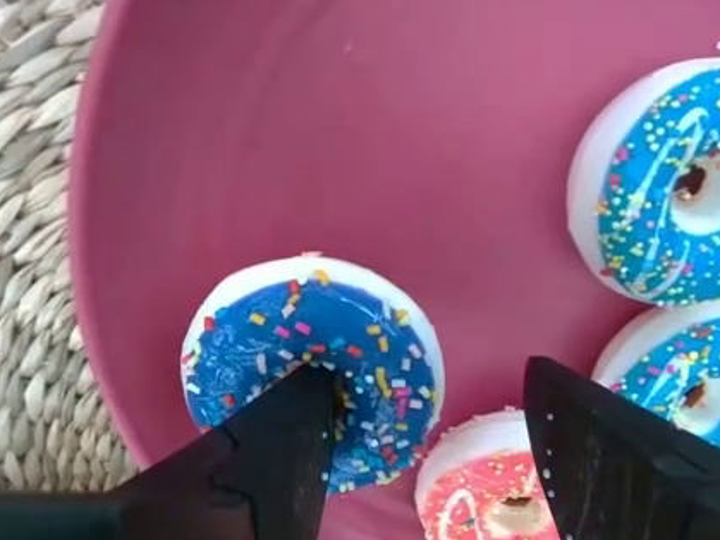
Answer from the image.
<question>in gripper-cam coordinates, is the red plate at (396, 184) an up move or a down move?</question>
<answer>Up</answer>
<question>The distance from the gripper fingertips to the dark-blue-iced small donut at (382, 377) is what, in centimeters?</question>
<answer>~1.7 centimetres</answer>
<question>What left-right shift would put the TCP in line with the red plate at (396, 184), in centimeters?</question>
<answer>Left: 0.6 centimetres</answer>
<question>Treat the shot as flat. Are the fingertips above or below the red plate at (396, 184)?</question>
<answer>Below</answer>
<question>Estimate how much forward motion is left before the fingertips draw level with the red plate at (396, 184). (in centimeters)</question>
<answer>~1.7 centimetres</answer>
